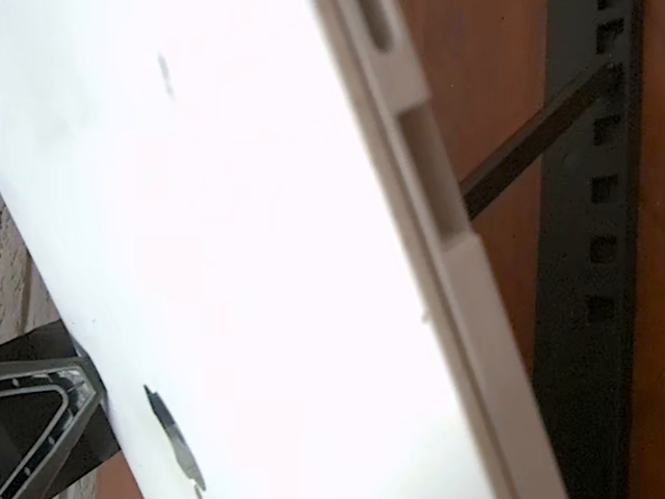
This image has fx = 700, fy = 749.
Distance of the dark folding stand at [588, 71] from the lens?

Approximately 16.4 centimeters.

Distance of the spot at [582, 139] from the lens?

Approximately 17.1 centimeters.

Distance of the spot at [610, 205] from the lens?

Approximately 16.2 centimeters.

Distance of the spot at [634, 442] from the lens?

Approximately 15.3 centimeters.

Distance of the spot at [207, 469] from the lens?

Approximately 18.8 centimeters.

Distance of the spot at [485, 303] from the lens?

Approximately 6.6 centimeters.

